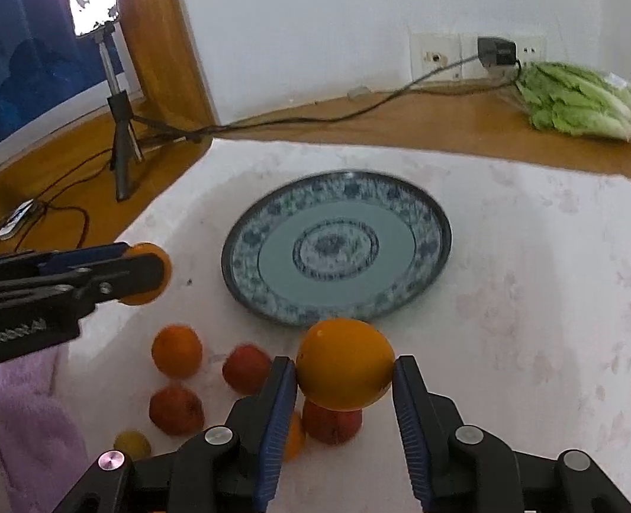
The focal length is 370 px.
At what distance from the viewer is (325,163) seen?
1.320ft

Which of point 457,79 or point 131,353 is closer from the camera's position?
point 131,353

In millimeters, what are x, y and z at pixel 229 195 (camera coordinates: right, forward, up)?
(-92, 382, 65)

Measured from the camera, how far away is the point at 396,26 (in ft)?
1.57

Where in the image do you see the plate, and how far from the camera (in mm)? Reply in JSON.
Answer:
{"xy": [337, 244], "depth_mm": 288}

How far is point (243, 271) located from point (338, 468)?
16.2 centimetres

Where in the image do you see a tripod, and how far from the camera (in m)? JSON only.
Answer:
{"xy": [121, 112], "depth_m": 0.441}

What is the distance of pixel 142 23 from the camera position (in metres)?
0.41

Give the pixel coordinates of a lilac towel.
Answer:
(34, 419)

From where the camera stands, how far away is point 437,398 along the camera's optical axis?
0.293 ft

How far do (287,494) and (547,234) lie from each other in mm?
272

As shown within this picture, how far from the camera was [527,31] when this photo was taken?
46.5 cm

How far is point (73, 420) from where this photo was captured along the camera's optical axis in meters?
0.21

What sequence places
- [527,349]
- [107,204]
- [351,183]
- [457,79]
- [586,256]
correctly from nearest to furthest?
[527,349] → [586,256] → [351,183] → [107,204] → [457,79]

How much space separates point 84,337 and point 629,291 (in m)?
0.45

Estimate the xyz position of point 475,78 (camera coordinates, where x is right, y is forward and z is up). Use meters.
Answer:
(0.268, 0.531, 0.312)

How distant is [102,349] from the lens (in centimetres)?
25.9

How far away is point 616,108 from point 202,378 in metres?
0.55

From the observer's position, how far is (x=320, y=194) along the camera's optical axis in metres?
0.34

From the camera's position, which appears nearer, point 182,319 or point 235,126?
point 182,319
